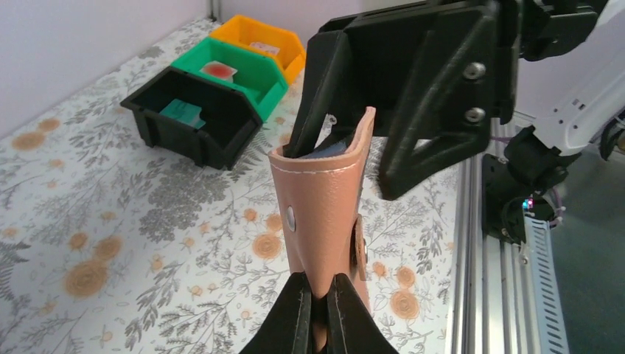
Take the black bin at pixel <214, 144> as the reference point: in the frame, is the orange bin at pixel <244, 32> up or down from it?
up
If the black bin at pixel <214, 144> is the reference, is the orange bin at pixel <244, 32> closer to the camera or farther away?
farther
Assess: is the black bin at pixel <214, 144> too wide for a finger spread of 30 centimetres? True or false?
false
